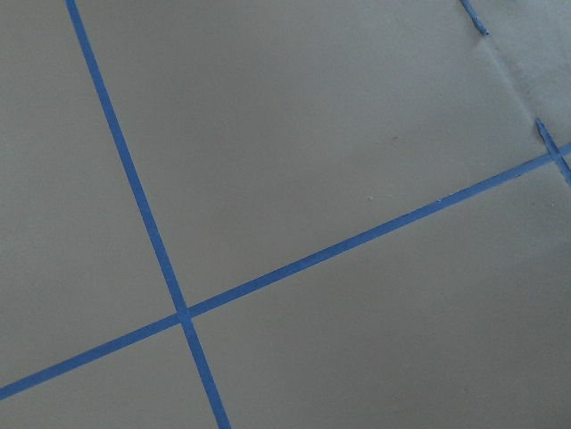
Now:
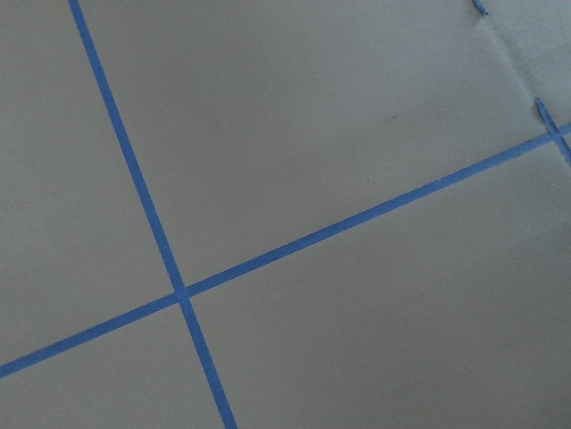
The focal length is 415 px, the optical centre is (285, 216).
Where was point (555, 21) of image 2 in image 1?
[555, 41]
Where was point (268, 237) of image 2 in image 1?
[270, 257]
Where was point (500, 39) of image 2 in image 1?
[501, 59]
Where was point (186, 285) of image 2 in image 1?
[187, 306]
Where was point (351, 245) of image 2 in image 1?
[352, 266]
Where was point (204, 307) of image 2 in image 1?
[206, 328]
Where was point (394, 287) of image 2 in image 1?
[395, 308]
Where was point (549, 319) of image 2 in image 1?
[549, 340]
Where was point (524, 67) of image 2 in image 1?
[524, 87]
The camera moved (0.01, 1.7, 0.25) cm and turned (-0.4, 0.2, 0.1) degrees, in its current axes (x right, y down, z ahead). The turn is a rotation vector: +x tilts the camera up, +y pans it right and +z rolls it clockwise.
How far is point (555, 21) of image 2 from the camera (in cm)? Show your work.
Same point in image 1: (555, 41)
Lens distortion: small
Corrected for the turn = (555, 41) rotated by (0.4, -0.2, -0.1) degrees = (553, 38)
Disparity in y = 38 − 21 = 17 px
Pixels from centre = 38 − 216 = -178 px
Depth = (focal length × move down − pixels from centre × move ahead) ÷ disparity = (415 × 1.7 − (-178) × 0.25) ÷ 17 = (705.5 − (-44.5)) ÷ 17 = 750 ÷ 17 = 44.1 cm
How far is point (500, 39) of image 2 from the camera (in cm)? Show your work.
Same point in image 1: (501, 59)
Lens distortion: small
Corrected for the turn = (501, 59) rotated by (0.4, -0.2, -0.1) degrees = (499, 56)
Disparity in y = 56 − 39 = 17 px
Pixels from centre = 56 − 216 = -160 px
Depth = (focal length × move down − pixels from centre × move ahead) ÷ disparity = (415 × 1.7 − (-160) × 0.25) ÷ 17 = (705.5 − (-40)) ÷ 17 = 745.5 ÷ 17 = 43.9 cm
